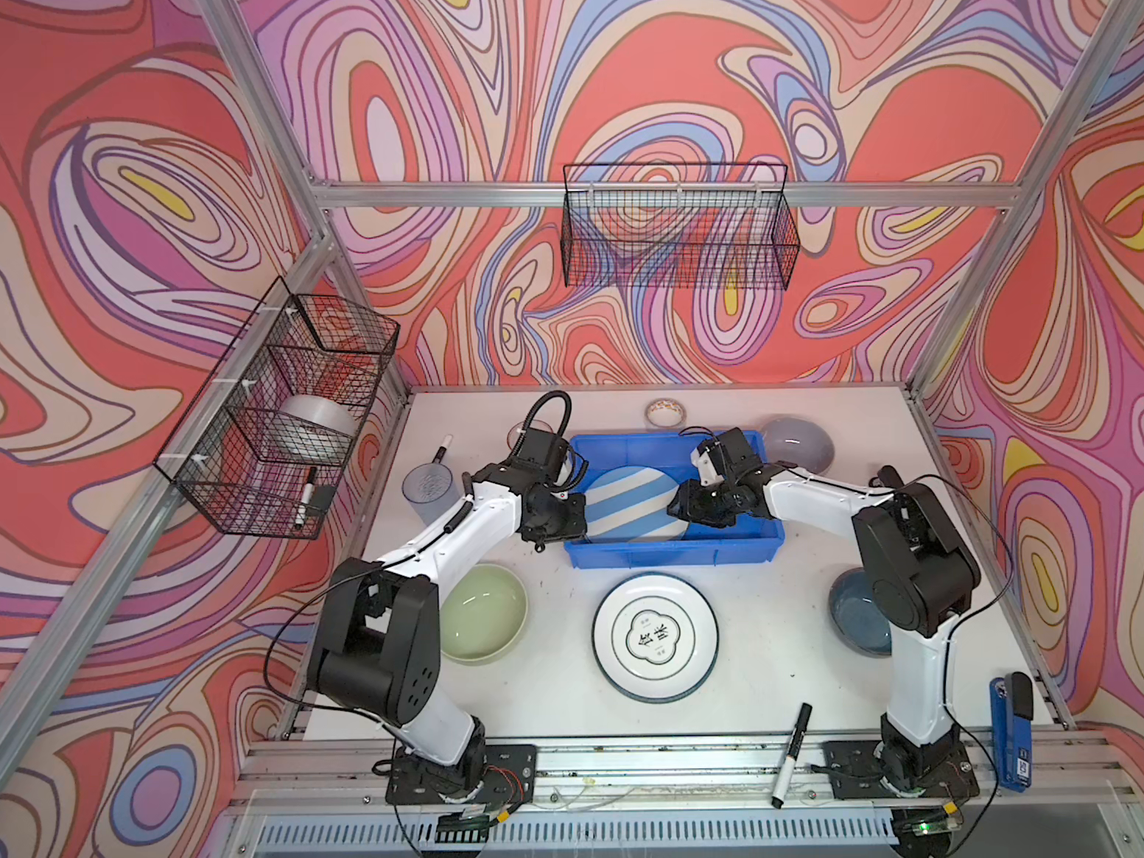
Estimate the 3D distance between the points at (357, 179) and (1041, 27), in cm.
107.7
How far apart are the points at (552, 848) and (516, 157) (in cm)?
102.4
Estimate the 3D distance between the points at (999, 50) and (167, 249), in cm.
116.9
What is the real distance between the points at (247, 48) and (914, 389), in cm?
138.2
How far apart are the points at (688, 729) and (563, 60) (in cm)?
101.0
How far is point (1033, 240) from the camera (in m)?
0.94
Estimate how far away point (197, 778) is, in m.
0.67
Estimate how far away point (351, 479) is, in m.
1.06
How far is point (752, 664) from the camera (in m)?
0.85
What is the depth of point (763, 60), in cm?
81.0
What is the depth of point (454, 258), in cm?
103.6
